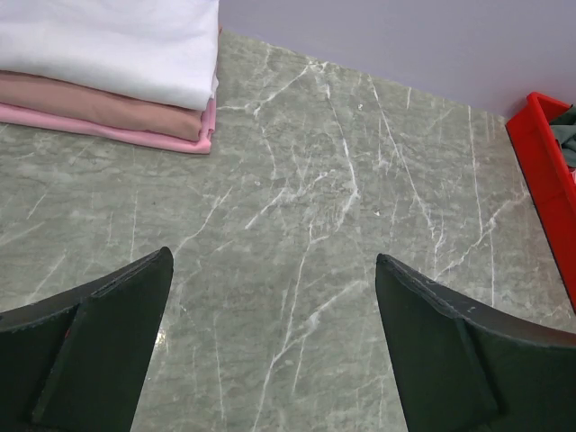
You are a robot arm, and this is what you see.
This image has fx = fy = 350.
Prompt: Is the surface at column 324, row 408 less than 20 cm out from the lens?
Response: no

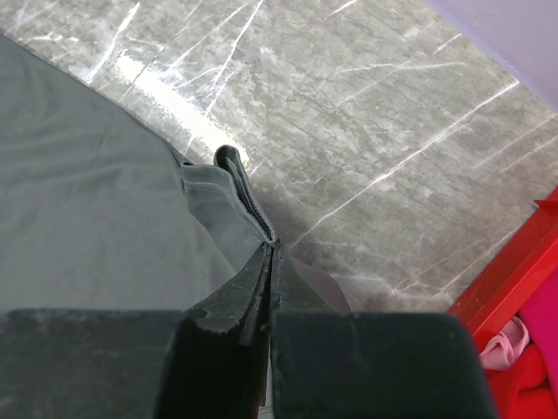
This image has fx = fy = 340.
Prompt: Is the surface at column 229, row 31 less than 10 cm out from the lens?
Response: no

